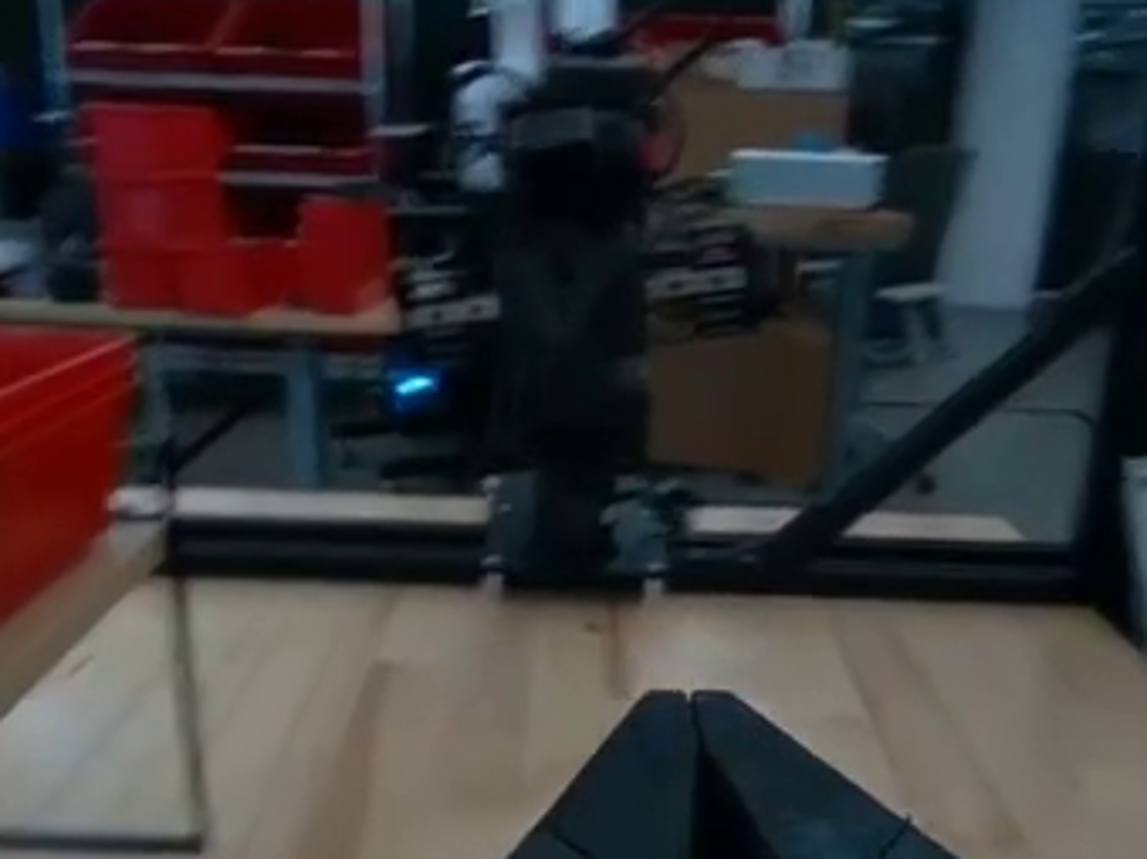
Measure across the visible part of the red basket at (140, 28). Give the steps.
Actual size ≈ 61.6 cm
Opposite edges: (72, 30), (221, 30)
Size in the image = 221 − 72 = 149 px
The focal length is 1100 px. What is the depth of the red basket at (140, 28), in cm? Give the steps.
Distance from the camera = focal length × actual size ÷ size in the image = 1100 × 61.6 ÷ 149 = 454.8 cm
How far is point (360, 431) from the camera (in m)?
3.535
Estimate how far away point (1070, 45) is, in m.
4.907
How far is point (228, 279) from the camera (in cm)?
225.4
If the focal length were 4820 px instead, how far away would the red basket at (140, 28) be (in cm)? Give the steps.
Distance from the camera = focal length × actual size ÷ size in the image = 4820 × 61.6 ÷ 149 = 1992.7 cm
